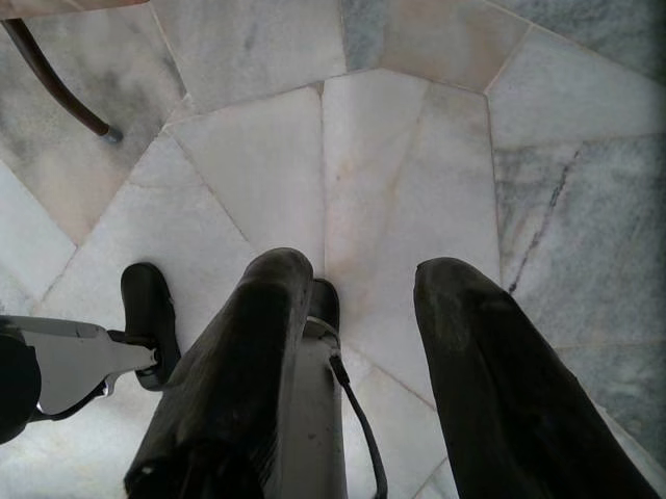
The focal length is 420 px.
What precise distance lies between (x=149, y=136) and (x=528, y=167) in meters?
0.57

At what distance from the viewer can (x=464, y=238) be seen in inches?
24.77

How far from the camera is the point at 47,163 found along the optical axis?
653 millimetres

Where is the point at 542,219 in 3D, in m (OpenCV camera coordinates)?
(0.315, -0.038, 0.627)

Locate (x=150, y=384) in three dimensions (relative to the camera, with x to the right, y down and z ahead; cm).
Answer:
(-27.2, 20.8, 62.6)

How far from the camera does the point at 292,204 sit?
25.31 inches

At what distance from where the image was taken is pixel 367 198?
0.64m

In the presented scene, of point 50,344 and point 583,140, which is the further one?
point 583,140

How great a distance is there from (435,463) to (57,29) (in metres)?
0.90

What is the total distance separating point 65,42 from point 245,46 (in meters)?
0.29

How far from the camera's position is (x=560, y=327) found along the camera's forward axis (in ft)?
2.08

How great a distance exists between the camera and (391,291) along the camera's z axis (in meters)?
0.64

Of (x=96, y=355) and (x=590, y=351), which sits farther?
(x=590, y=351)

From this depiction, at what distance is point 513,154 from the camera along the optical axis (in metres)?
0.62

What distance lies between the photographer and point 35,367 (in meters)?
0.35

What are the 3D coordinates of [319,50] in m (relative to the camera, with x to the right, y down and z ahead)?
(-0.019, -0.287, 0.617)

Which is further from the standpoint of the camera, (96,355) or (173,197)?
(173,197)

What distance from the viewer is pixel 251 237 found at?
0.65 metres

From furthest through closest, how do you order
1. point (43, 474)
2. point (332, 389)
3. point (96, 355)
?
point (43, 474), point (96, 355), point (332, 389)

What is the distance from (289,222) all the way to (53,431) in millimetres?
528

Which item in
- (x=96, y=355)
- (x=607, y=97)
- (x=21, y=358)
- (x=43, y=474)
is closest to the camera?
(x=21, y=358)

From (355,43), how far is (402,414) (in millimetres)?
560

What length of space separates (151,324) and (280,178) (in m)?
0.29
